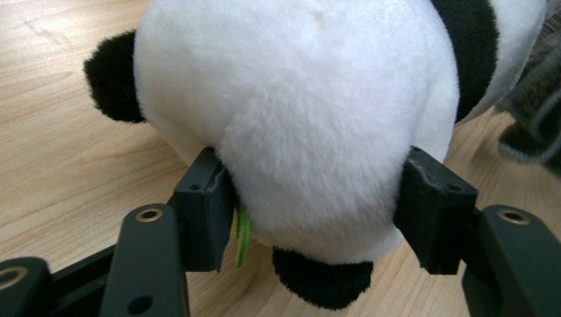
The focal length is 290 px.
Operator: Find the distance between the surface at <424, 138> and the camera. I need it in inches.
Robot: about 3.6 inches
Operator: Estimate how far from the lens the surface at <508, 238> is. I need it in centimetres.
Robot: about 5.8 centimetres
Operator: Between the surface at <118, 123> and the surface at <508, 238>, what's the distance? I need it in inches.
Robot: about 6.8 inches
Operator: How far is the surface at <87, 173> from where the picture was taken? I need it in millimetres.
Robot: about 139 millimetres
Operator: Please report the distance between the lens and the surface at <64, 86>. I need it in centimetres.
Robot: about 16.0 centimetres
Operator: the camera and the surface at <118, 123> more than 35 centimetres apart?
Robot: no
